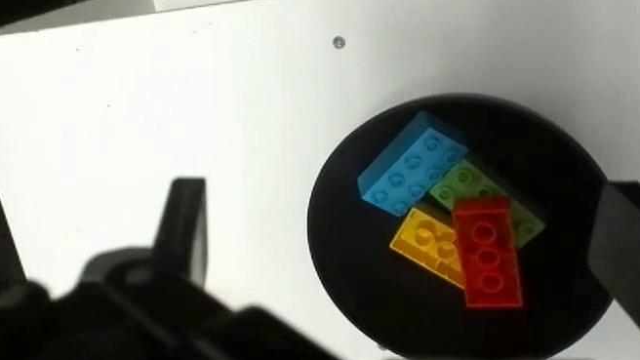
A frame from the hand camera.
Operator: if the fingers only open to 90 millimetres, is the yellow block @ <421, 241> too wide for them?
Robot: Nope
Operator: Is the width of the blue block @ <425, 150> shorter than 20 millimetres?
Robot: Nope
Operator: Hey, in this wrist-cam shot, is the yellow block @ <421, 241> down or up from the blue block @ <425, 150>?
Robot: down
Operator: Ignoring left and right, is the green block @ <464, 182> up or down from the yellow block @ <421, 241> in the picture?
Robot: up
